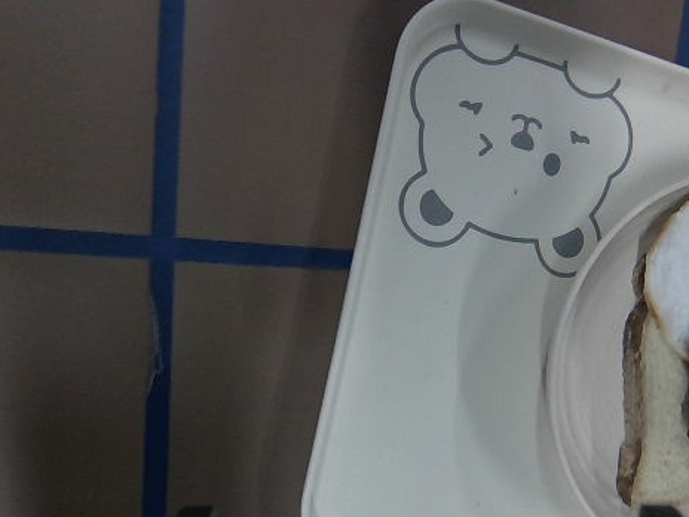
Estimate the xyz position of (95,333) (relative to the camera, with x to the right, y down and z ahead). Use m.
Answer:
(-0.102, 0.031, 0.284)

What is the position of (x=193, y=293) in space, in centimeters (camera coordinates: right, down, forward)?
(-6.3, 1.5, 29.2)

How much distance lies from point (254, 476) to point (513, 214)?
167 mm

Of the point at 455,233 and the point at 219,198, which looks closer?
the point at 219,198

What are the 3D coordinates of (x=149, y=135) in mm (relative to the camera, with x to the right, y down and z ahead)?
(-79, -50, 285)

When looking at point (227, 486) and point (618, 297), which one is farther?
point (618, 297)

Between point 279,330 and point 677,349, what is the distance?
0.607 feet

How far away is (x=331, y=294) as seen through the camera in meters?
0.305

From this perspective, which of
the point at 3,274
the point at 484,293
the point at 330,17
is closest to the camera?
the point at 3,274

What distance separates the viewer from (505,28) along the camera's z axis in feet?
1.017

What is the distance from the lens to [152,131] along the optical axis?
0.285m

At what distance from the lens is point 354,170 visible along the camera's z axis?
30.4 cm

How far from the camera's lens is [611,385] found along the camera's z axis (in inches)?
13.28

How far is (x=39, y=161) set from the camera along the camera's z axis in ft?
0.907

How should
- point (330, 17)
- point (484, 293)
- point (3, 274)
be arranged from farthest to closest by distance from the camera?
point (484, 293) > point (330, 17) > point (3, 274)

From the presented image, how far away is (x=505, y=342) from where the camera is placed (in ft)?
1.062

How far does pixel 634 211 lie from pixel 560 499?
5.69 inches

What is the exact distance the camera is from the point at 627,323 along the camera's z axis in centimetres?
32.9

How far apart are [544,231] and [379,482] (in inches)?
5.52

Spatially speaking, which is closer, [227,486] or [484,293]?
[227,486]

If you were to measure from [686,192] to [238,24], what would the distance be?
215 mm

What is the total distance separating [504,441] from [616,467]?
6.4 centimetres

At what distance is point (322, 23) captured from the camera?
0.298 meters
